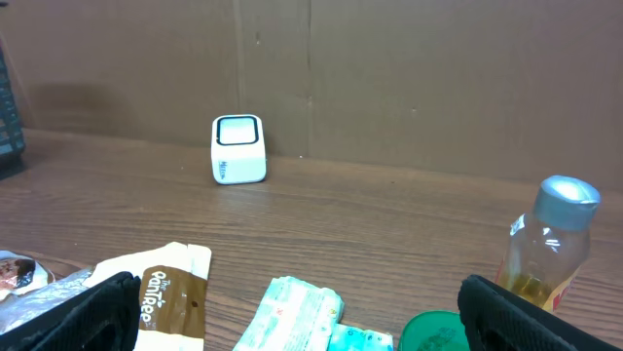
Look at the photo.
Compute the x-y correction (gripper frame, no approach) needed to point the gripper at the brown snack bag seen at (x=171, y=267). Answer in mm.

left: 140 / down: 147

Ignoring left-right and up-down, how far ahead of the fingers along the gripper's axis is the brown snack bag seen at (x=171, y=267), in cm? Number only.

17.8

